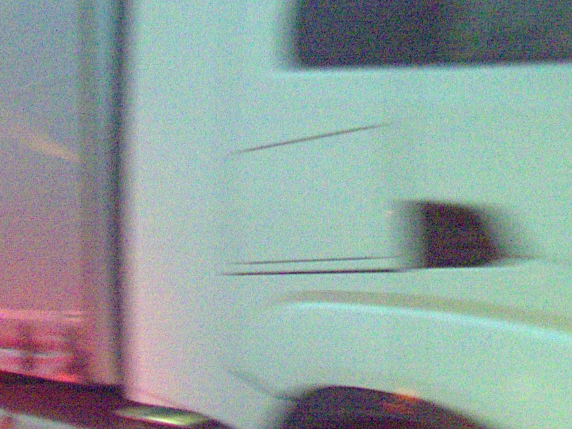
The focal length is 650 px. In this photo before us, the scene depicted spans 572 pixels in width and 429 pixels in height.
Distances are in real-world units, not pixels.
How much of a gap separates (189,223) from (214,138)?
1.15ft

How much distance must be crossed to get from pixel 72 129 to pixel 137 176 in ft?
1.29

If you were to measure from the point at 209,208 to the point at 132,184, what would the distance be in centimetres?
46

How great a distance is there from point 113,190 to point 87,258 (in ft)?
1.18

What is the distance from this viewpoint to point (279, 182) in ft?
7.83

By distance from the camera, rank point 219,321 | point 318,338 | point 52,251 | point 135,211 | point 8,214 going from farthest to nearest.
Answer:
point 8,214 → point 52,251 → point 135,211 → point 219,321 → point 318,338

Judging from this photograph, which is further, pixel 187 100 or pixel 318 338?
pixel 187 100

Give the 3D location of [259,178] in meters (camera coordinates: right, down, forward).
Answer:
(-0.11, -0.13, 2.49)

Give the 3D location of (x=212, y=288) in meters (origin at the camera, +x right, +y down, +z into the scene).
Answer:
(-0.29, 0.28, 2.55)

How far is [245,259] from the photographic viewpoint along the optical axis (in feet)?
8.07

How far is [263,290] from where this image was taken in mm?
2421

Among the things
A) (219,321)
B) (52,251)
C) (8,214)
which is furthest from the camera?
(8,214)

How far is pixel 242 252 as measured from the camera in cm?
247

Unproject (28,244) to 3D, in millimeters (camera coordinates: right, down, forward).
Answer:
(-1342, 150, 3243)

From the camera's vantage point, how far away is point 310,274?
7.73 ft

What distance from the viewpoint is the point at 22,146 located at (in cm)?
338

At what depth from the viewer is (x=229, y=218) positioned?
8.30ft

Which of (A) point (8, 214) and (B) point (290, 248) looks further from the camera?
(A) point (8, 214)

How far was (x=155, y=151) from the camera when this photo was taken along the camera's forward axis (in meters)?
2.81

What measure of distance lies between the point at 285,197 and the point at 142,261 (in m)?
0.81

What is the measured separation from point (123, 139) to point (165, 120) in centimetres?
26

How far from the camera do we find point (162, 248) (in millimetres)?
2739
